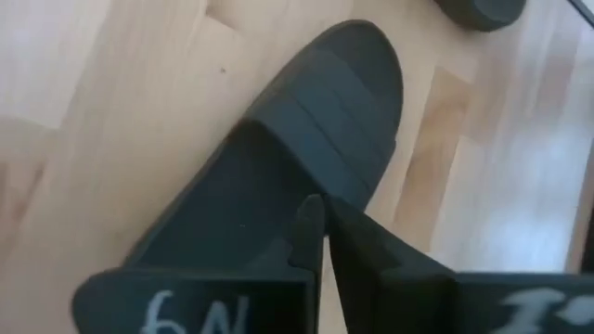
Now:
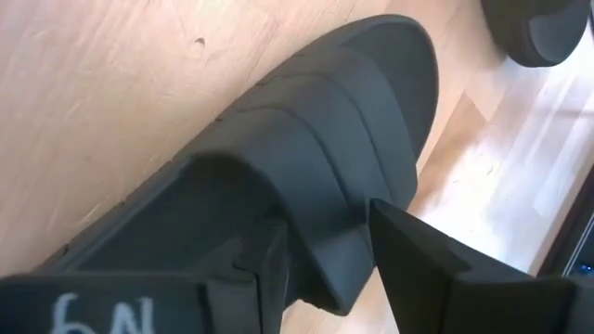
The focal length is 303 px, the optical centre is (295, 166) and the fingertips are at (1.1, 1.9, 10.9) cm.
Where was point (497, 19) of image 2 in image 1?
[447, 5]
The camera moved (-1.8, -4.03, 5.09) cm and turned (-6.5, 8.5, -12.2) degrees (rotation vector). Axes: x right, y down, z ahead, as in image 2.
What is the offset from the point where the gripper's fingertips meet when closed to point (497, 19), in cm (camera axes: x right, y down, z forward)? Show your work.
Same point in image 1: (447, 5)
Lens distortion: small
With the camera's turn undone = (447, 5) rotated by (6.5, -8.5, 12.2) degrees = (435, 3)
Disparity in x = 435 - 497 = -62 px
Pixels from centre = 435 - 295 = 140 px
Depth = (focal length * move right - pixels from centre * move ahead) / disparity = (303 * (-1.8) - 140 * 5.09) / (-62) = (-545.4 - 712.6) / (-62) = -1258 / (-62) = 20.3 cm
Right of the camera: about 13.7 cm
Down from the camera: about -9.9 cm
From the fingertips = (right, down, depth) - fingertips = (13.7, -9.9, 20.3) - (1.1, 1.9, 10.9) = (12.6, -11.8, 9.4) cm
Between the fingers? no
